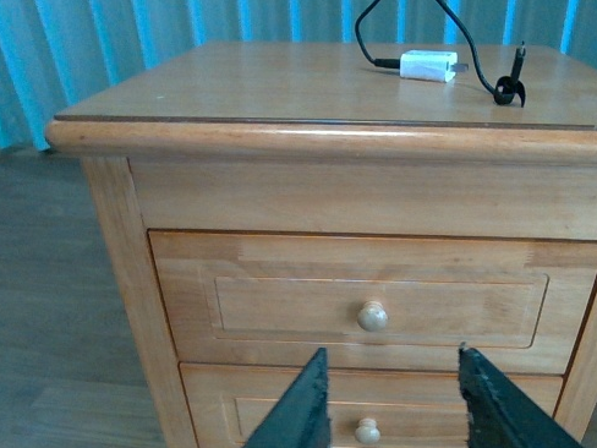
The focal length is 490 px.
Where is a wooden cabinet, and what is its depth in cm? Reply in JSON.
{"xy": [383, 135], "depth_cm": 32.1}
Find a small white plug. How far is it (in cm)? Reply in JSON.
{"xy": [428, 67], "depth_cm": 43.6}
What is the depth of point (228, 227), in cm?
37.6
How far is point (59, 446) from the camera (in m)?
0.68
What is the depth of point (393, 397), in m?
0.47
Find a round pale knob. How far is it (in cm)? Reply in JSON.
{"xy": [373, 313], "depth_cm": 39.7}
